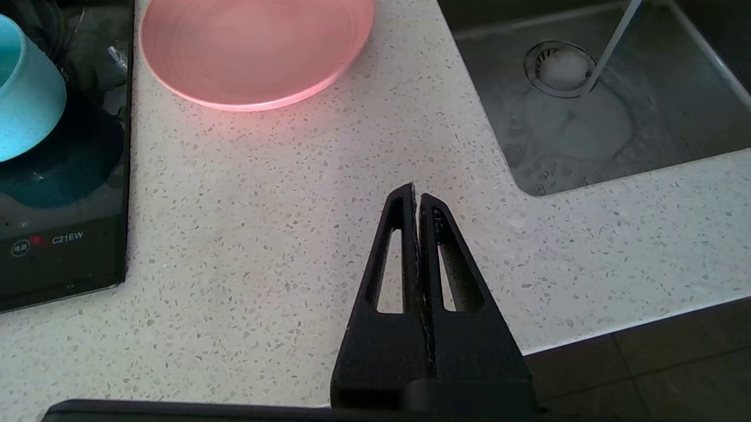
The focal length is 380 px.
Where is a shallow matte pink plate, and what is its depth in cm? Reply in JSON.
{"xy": [252, 47], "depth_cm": 34.6}
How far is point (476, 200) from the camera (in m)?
0.279
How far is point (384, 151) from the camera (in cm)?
29.6
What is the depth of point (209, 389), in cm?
23.6
